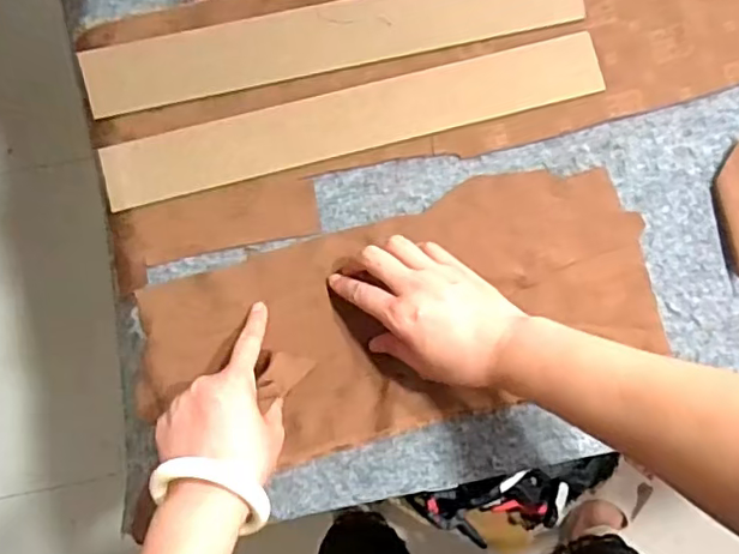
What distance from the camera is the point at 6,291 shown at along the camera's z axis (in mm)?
1340

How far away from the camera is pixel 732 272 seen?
54.8cm

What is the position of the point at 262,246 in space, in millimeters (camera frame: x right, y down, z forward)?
(-88, -25, 558)

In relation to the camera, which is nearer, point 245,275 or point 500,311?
point 500,311

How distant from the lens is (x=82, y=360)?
139.6 centimetres

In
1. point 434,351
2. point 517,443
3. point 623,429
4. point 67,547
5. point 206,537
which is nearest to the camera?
point 623,429

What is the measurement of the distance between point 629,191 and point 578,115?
0.077m

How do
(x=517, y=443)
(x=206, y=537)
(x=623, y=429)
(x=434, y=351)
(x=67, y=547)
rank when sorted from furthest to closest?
(x=67, y=547) > (x=517, y=443) > (x=434, y=351) > (x=206, y=537) > (x=623, y=429)

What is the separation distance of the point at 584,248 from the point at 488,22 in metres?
0.206

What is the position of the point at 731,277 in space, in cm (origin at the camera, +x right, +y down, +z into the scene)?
(30.0, 0.1, 54.8)

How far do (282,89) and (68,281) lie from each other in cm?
98.9

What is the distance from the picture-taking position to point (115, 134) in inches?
22.21

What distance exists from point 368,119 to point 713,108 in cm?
29.3

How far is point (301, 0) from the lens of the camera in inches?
21.90

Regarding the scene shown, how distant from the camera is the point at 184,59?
1.861 ft

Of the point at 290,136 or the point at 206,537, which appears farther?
the point at 290,136

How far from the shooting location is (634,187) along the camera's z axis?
55.7 cm

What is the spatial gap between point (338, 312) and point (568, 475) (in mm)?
563

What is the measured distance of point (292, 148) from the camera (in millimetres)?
555

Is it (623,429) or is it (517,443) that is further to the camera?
(517,443)

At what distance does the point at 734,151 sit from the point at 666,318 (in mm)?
150

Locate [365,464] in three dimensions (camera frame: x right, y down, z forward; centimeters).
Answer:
(-0.3, 15.0, 53.9)

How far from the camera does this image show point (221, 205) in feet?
1.850
